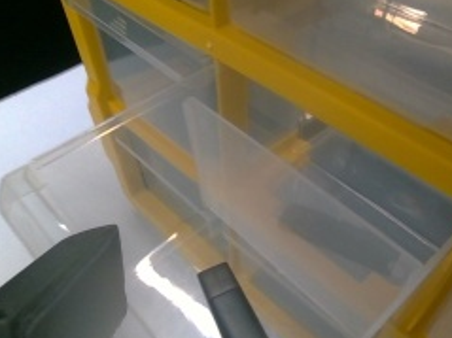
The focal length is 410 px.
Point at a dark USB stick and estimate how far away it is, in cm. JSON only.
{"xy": [243, 331], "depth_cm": 17.8}
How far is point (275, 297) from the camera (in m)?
0.29
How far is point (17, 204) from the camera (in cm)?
12.7
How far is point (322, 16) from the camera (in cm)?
13.7
